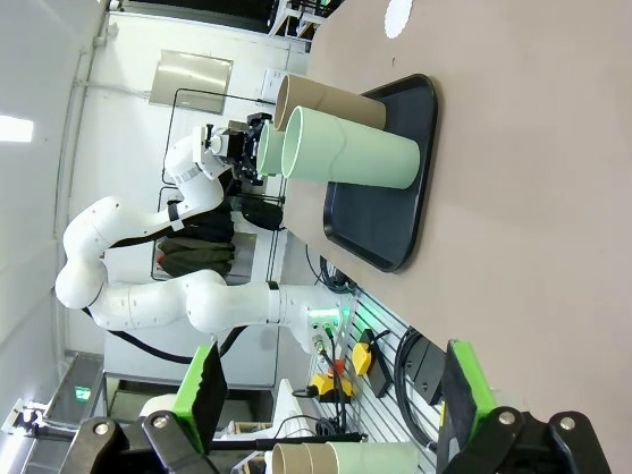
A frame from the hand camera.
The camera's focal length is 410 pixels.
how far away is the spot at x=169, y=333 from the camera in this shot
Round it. Estimated at 14 ft.
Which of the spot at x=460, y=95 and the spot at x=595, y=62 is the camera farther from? Looks like the spot at x=460, y=95.
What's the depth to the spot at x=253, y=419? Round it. Maybe 15 ft.
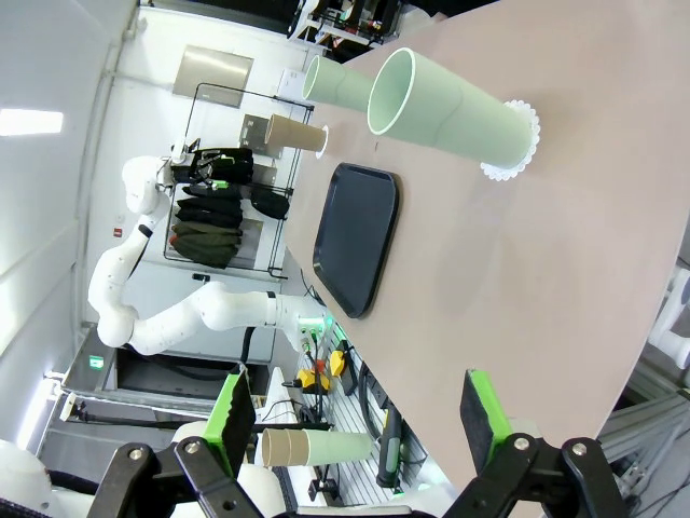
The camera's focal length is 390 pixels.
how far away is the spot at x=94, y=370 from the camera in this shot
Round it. Estimated at 12 ft.
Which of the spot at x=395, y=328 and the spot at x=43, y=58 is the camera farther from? Looks like the spot at x=43, y=58.
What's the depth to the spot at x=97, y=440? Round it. Maybe 9 ft.
